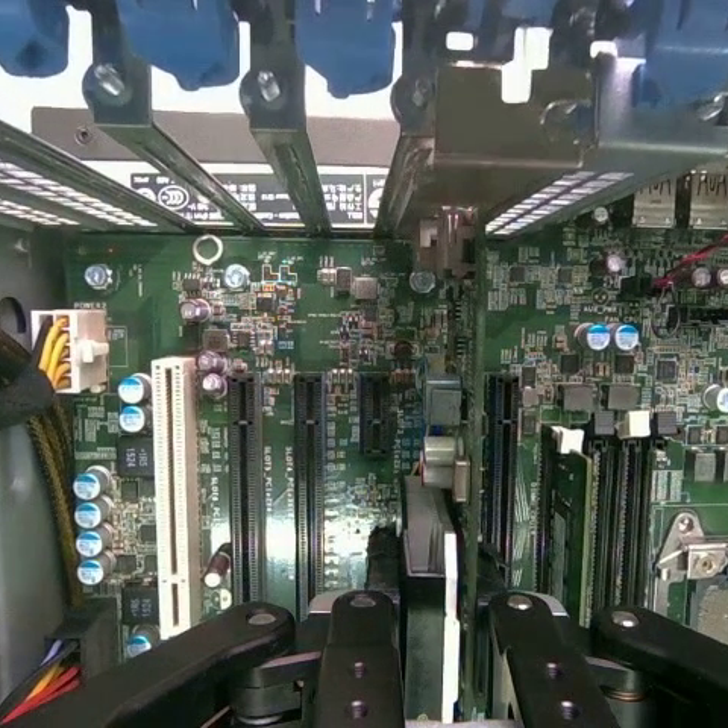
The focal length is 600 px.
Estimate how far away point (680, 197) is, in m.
0.180
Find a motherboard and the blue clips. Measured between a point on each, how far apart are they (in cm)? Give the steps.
Motherboard: at (299, 304), depth ≈ 18.9 cm
Blue clips: at (351, 37), depth ≈ 7.0 cm
Difference across the image ≈ 3.2 cm
Depth difference = 18.9 - 7.0 = 11.9 cm
Distance = √(difference across the image² + depth difference²) = √(3.2² + 11.9²) = 12.3 cm
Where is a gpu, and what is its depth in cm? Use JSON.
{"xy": [429, 548], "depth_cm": 13.3}
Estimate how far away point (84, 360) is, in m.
0.167
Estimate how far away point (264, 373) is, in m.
0.190
